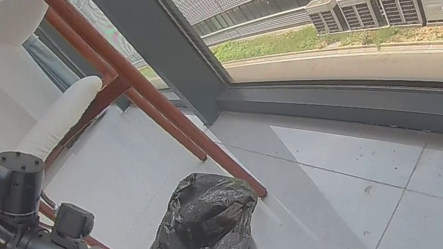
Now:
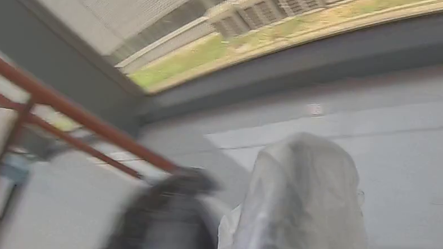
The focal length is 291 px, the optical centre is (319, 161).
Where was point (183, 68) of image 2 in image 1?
[275, 47]
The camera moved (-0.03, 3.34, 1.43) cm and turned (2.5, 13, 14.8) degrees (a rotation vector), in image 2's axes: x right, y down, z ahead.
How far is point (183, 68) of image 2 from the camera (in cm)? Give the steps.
Same point in image 1: (275, 47)
Lens distortion: too large to triangulate
Estimated depth ≈ 77.8 cm
